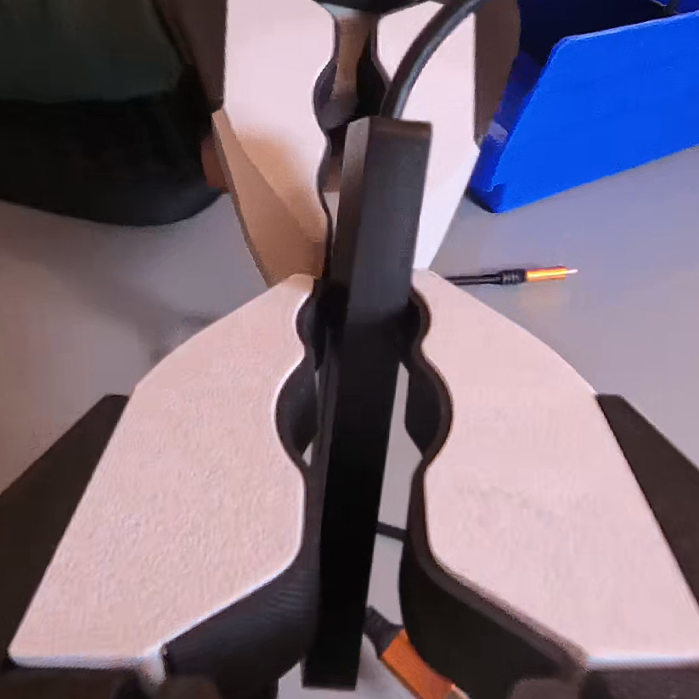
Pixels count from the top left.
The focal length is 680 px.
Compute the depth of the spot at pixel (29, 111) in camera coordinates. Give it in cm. about 35.3 centimeters
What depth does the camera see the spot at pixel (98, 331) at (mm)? about 294 millimeters
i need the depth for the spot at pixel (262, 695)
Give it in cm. about 20.7 centimeters
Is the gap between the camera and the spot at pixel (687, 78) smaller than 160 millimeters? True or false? false
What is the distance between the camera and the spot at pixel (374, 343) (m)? about 0.117 meters
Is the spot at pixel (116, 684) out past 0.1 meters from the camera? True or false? false
